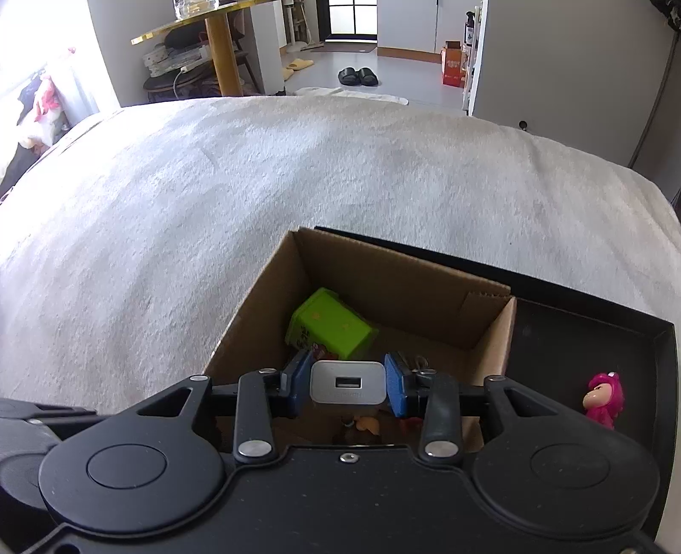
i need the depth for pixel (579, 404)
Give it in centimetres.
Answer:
21.3 cm
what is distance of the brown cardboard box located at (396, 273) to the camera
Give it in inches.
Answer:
8.0 in
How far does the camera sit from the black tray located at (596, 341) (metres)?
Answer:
0.242 m
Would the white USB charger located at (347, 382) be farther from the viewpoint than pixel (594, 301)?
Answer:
Nope
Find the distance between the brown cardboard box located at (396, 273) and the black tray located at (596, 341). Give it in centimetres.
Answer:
22.9 cm
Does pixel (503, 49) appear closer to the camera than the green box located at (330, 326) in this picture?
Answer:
Nope
